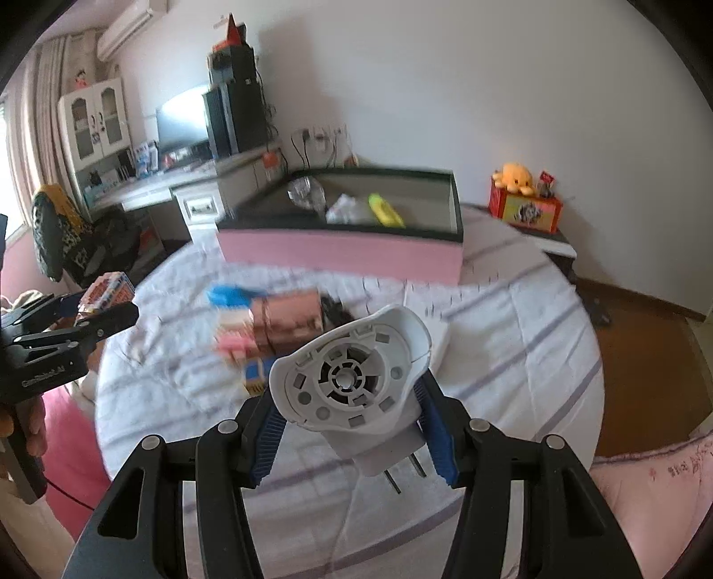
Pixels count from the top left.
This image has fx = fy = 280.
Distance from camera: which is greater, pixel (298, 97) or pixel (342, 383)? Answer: Pixel (298, 97)
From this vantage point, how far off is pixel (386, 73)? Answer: 90.9 centimeters
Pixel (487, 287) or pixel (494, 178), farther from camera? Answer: Pixel (494, 178)
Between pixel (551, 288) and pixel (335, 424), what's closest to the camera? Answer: Pixel (335, 424)
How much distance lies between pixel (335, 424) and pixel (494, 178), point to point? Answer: 125.9 centimeters
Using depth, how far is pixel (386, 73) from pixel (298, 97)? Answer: 45.2 centimeters
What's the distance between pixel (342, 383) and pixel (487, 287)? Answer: 21.2 centimeters
